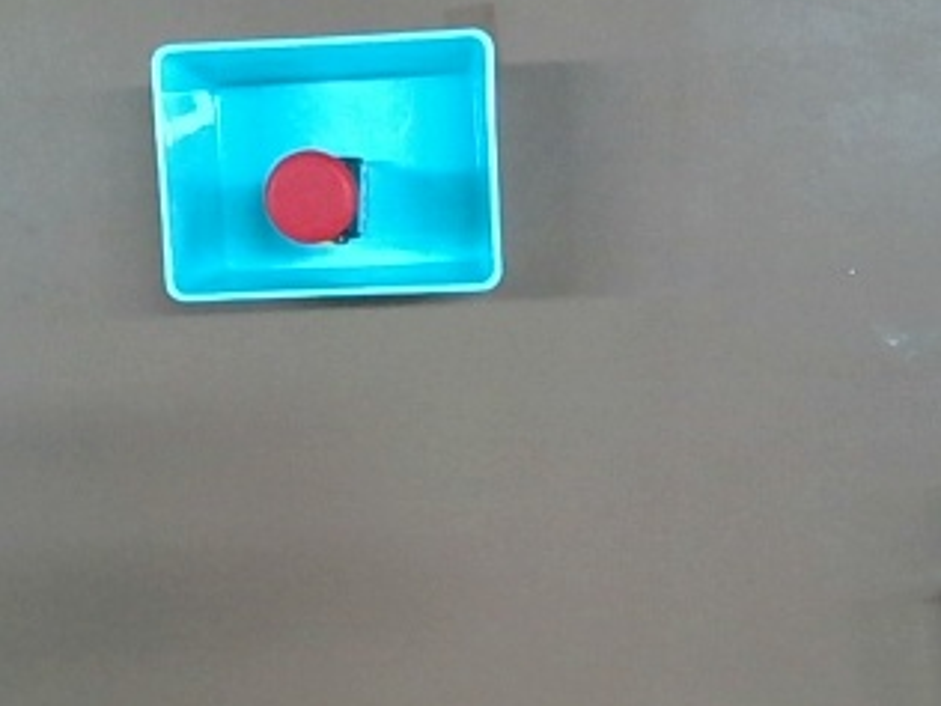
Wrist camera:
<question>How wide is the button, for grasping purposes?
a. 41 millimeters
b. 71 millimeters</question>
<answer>a</answer>
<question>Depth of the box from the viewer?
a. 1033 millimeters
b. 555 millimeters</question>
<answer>b</answer>
